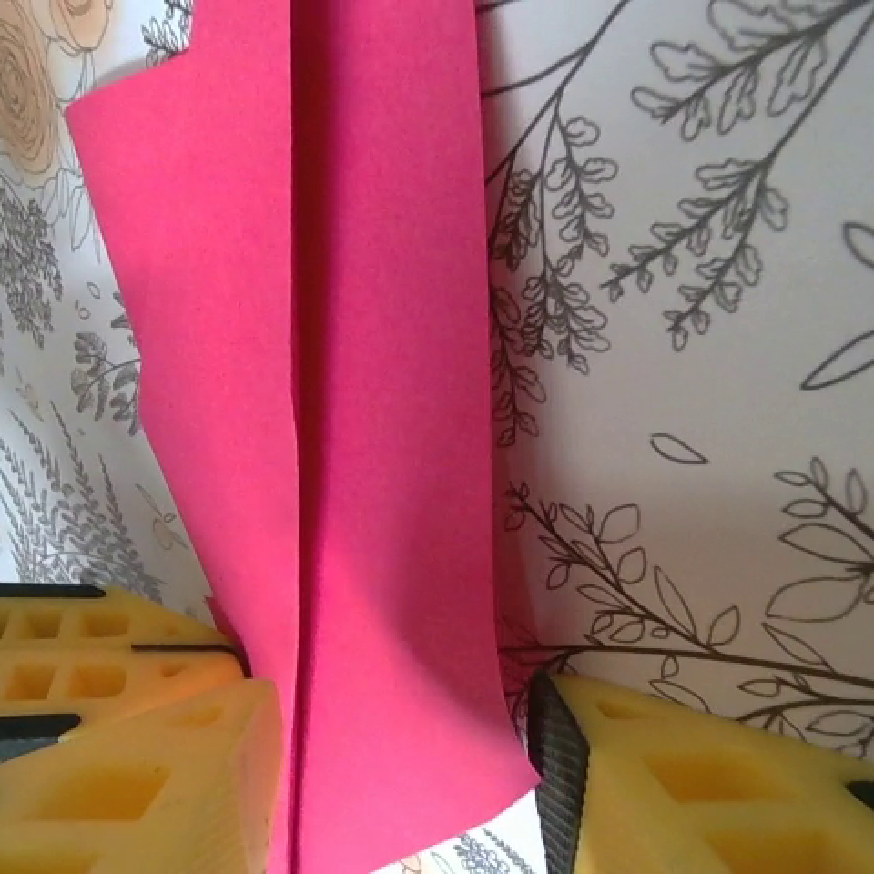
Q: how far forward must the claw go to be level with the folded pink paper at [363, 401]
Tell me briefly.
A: Roughly 0.018 m ahead of the tips.
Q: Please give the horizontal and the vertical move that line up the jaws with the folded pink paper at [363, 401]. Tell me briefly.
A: 0.006 m left and 0.036 m up, roughly.
